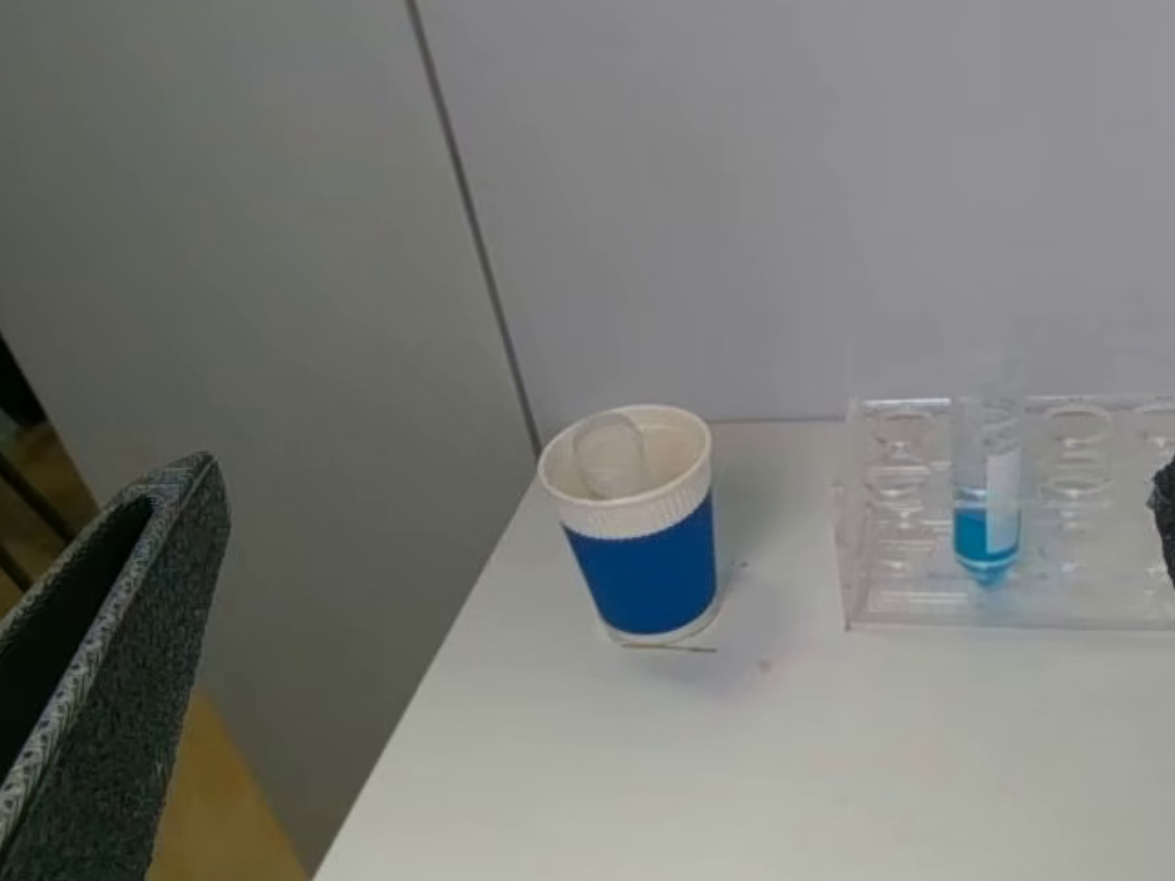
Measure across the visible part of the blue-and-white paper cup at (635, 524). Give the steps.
Actual size ≈ 6.6 cm
Opposite edges: (564, 528), (711, 521)
Size in the image = √((711 - 564)² + (528 - 521)²) = 147 px
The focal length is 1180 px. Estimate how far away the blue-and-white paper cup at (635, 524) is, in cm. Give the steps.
Depth = focal length · actual size / size in the image = 1180 · 6.6 / 147 = 53.0 cm
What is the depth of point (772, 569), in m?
0.600
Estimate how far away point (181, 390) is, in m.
0.864
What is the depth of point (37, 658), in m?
0.091
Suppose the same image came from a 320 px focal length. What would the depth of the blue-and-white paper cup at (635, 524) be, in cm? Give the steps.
Depth = focal length · actual size / size in the image = 320 · 6.6 / 147 = 14.4 cm
